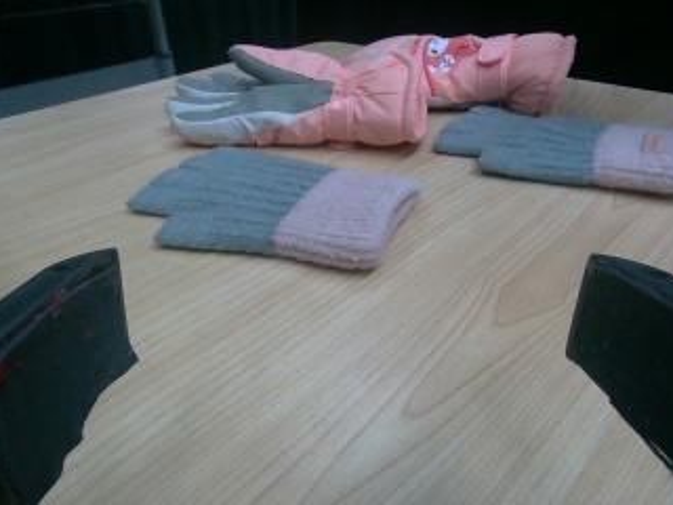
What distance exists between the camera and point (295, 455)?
138 millimetres

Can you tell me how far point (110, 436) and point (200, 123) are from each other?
0.242 m

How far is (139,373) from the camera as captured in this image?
0.163 m

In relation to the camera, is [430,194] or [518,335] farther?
[430,194]

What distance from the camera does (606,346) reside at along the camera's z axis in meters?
0.084

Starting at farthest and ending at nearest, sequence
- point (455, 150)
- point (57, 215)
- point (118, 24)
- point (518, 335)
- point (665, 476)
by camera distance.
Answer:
point (118, 24) > point (455, 150) > point (57, 215) > point (518, 335) > point (665, 476)

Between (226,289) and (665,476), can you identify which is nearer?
(665,476)

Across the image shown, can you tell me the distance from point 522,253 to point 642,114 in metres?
0.250

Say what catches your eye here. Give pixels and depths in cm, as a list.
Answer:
- knit glove (280,203): 24.5 cm

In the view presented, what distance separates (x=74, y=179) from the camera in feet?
0.985

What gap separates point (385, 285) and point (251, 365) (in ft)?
0.235

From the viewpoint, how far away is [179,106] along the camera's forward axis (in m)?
0.348

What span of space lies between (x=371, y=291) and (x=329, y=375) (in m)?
0.050

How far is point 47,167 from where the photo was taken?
1.038 feet

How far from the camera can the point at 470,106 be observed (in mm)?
382

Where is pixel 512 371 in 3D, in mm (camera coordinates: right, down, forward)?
(62, 42, 167)

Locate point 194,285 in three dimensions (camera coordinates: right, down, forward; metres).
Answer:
(-0.066, 0.015, 0.206)

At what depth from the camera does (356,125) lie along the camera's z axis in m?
0.310
